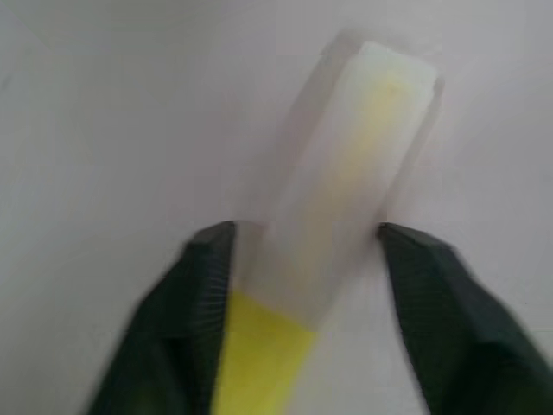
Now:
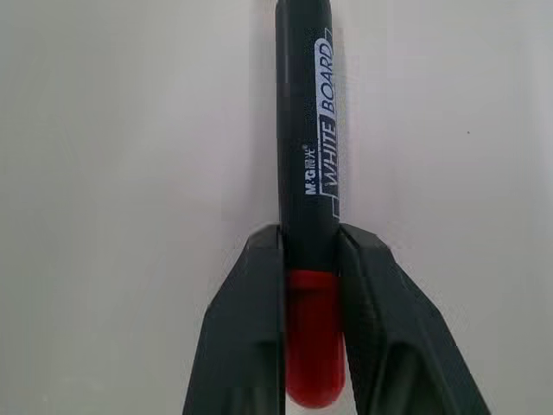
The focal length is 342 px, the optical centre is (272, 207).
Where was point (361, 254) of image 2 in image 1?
on the gripper
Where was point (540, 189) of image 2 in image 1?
out of view
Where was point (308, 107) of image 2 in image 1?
moved
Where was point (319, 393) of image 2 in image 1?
out of view
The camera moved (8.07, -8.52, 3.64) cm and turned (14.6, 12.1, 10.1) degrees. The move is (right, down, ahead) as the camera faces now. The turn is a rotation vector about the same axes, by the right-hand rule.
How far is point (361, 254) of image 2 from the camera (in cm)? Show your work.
In image 1: it moves with the camera, so can't triangulate
Depth by eye ≈ 7.5 cm
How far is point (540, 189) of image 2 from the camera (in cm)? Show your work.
In image 1: out of view, so can't triangulate
Depth by eye ≈ 11.0 cm
